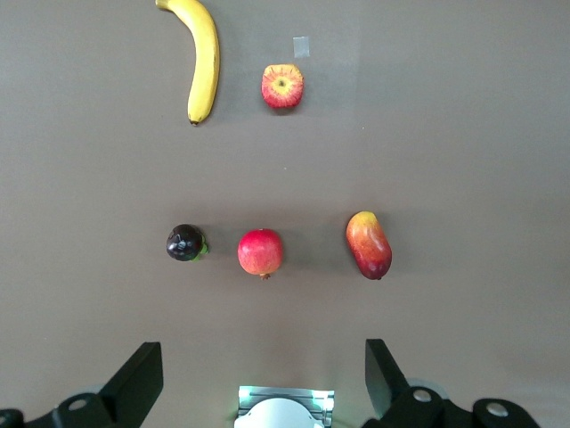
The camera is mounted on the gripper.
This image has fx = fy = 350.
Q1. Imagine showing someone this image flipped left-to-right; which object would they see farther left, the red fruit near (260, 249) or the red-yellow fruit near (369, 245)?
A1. The red-yellow fruit

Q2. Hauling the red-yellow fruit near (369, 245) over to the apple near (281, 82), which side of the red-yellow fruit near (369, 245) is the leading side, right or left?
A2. Left

